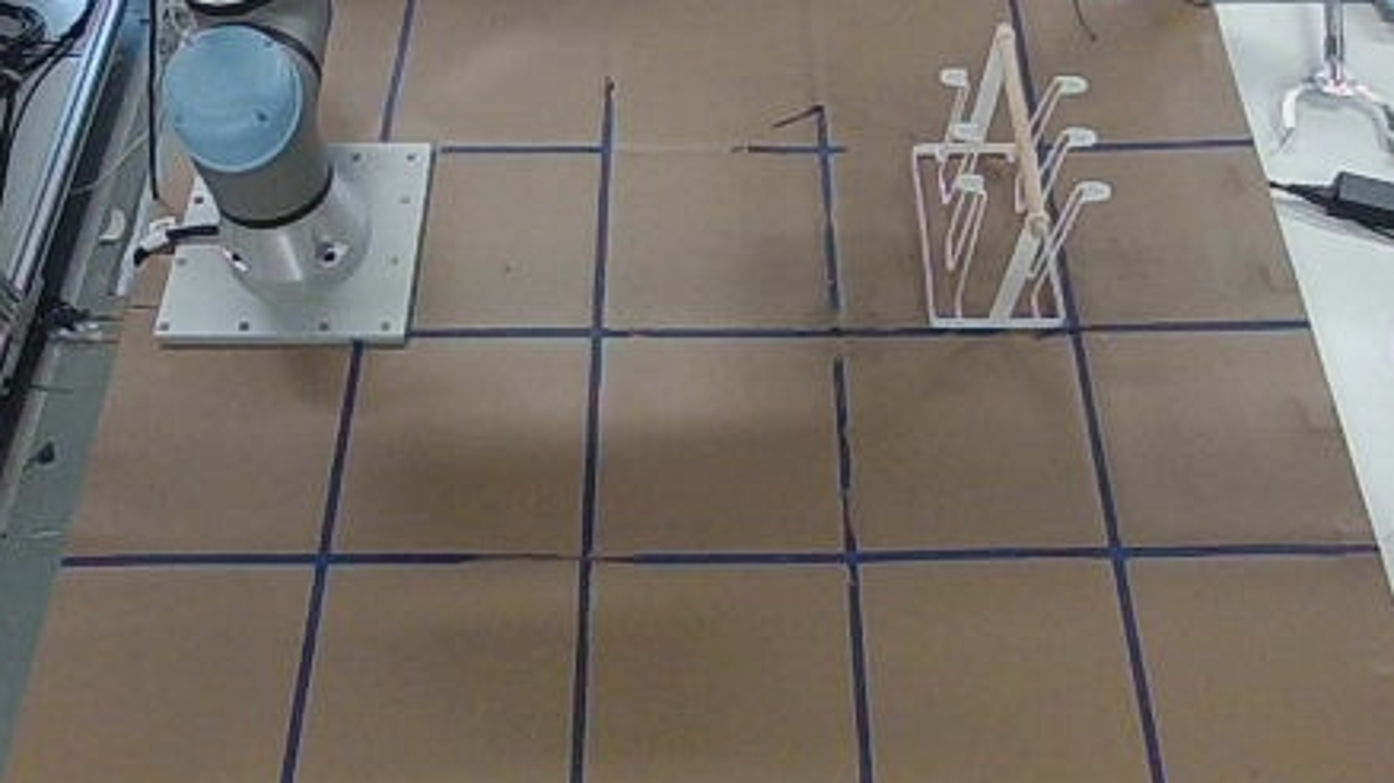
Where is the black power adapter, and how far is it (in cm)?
(1366, 192), 133.0 cm
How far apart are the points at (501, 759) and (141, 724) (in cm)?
30.8
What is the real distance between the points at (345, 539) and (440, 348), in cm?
21.5
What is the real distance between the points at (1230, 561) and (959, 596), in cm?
24.8
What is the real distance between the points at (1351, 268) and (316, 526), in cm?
112.7
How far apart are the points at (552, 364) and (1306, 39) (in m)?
1.045
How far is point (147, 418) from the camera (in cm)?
113.5
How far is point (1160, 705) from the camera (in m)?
0.991
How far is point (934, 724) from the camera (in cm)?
98.7
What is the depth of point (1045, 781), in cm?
96.2
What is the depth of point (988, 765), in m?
0.971
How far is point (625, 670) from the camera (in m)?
1.011
